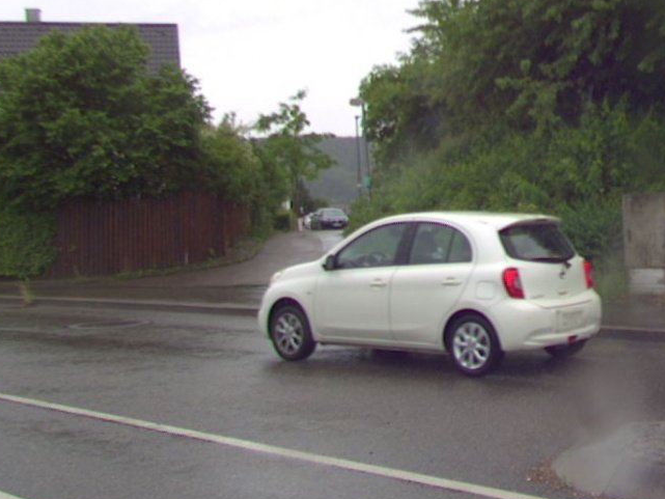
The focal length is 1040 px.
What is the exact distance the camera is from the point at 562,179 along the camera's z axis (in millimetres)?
17732

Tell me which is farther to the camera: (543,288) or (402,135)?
(402,135)

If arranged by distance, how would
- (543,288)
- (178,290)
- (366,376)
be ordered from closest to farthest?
(543,288) → (366,376) → (178,290)

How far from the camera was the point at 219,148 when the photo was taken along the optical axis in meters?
26.4

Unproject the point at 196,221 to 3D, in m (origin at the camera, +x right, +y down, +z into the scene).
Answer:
(-2.99, -0.64, 25.28)

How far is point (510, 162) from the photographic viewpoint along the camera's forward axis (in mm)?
19367

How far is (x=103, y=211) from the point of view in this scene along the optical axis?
24491mm

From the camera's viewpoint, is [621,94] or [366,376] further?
[621,94]

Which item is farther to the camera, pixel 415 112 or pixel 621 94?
pixel 415 112

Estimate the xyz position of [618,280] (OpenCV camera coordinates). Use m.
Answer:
(2.49, 0.27, 8.84)

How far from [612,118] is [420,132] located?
50.1 feet

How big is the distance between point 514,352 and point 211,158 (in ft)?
56.2

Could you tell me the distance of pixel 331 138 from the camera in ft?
160

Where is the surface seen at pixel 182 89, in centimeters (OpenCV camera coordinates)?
(-323, -350, 2443)

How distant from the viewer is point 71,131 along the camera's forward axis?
23076mm

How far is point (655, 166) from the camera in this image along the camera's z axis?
16.3 m

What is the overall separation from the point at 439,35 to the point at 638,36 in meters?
5.61

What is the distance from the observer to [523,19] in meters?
19.9

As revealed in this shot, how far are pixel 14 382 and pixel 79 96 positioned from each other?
1400 cm

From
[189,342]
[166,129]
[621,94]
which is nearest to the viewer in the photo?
[189,342]

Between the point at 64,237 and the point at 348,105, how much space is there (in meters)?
8.39

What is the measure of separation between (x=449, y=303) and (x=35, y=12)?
37573mm

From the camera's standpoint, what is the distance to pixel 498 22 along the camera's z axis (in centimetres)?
1966
